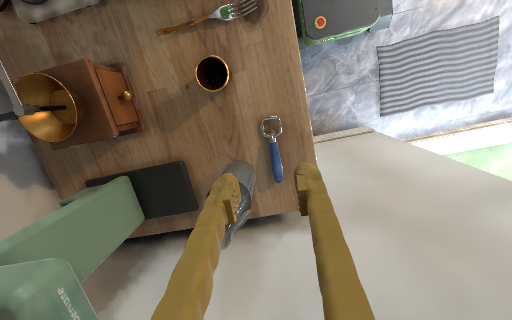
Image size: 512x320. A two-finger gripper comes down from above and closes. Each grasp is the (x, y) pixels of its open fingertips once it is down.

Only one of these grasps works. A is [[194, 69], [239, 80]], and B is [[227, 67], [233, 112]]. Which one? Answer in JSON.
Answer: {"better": "A", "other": "finger_hits_object"}

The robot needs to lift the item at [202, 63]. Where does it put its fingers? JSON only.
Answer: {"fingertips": [[213, 97], [223, 54]]}

